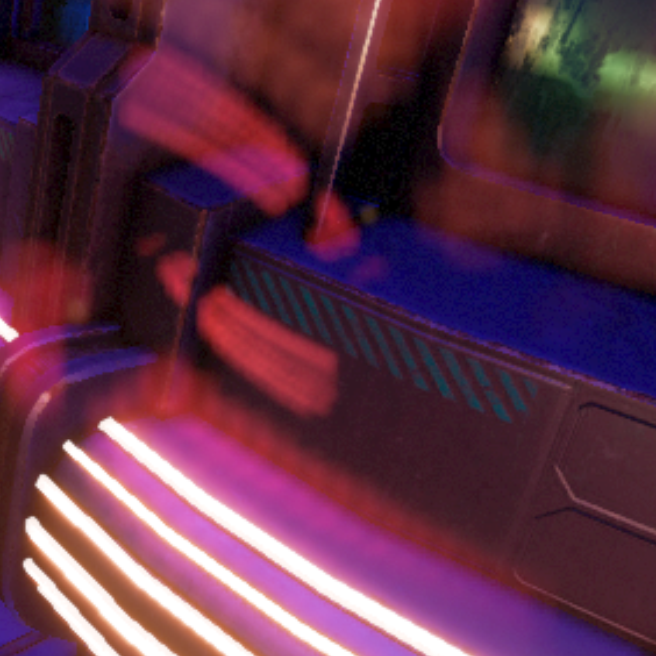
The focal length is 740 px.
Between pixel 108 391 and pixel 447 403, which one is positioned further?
pixel 108 391

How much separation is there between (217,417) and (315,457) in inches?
15.4

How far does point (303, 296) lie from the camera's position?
229 centimetres

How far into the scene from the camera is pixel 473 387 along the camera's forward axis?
212 cm

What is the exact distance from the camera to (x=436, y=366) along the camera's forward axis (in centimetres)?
213

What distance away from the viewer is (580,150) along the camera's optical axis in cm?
259

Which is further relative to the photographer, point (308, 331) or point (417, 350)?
point (308, 331)

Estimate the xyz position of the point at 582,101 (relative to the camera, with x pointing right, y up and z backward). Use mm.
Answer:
(840, 773, -2549)

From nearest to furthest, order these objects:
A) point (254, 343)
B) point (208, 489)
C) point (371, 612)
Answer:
1. point (371, 612)
2. point (208, 489)
3. point (254, 343)

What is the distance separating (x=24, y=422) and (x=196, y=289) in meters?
0.66

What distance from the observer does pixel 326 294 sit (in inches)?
88.5

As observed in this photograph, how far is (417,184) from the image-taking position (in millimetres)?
2599

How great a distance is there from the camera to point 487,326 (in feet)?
7.00

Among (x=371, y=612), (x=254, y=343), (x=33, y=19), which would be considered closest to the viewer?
(x=371, y=612)

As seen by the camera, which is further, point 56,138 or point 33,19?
point 33,19

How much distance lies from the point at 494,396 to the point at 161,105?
140 cm

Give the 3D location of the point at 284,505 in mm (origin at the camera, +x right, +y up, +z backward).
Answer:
(-143, -521, -2291)

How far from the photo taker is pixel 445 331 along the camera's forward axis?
210 cm

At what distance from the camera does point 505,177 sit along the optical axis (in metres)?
2.56

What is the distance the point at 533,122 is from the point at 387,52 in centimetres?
58

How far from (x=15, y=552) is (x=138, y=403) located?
1.96 ft

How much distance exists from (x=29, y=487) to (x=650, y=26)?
243 centimetres

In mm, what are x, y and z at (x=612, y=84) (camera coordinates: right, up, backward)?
(919, 809, -2495)
